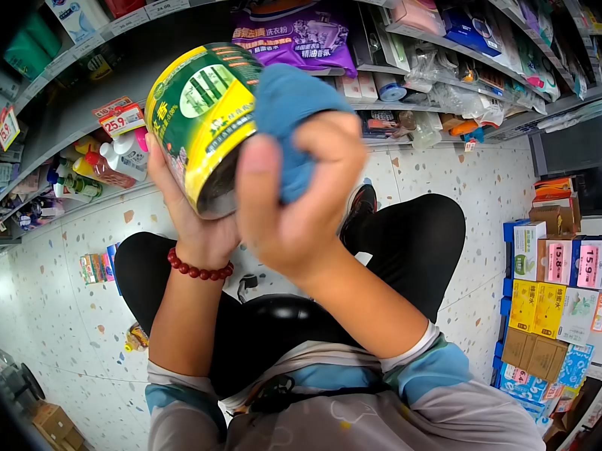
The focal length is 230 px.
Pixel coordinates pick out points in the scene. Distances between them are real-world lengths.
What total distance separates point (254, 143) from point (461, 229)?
1.300ft

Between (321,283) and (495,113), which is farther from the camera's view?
(495,113)

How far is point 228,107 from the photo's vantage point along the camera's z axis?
0.132m

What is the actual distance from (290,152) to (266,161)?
0.045ft

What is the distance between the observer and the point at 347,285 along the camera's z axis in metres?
0.208

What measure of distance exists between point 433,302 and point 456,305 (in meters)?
0.810

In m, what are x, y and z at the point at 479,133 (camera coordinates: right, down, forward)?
(0.871, -0.458, 0.822)

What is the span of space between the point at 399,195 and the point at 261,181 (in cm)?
88.6

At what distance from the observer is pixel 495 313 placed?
100.8 cm

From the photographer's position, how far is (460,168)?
95.8 centimetres

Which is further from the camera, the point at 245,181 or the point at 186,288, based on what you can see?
the point at 186,288

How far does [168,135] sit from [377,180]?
83.1 centimetres

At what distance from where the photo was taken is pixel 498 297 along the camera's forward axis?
1010 millimetres

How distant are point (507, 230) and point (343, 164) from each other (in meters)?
1.525

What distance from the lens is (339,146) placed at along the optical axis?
10.8 cm

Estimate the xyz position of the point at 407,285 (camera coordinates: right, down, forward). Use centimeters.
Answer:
(18.4, 10.6, 36.6)

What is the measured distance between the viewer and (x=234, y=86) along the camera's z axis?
135mm

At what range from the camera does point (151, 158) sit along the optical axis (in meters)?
0.166

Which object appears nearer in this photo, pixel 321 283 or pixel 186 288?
pixel 321 283

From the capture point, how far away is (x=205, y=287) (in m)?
0.236

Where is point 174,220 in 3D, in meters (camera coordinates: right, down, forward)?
(-0.127, -0.004, 0.207)

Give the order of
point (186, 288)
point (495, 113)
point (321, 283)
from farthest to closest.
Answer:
point (495, 113), point (186, 288), point (321, 283)

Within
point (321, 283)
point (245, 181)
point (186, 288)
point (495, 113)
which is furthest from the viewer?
point (495, 113)
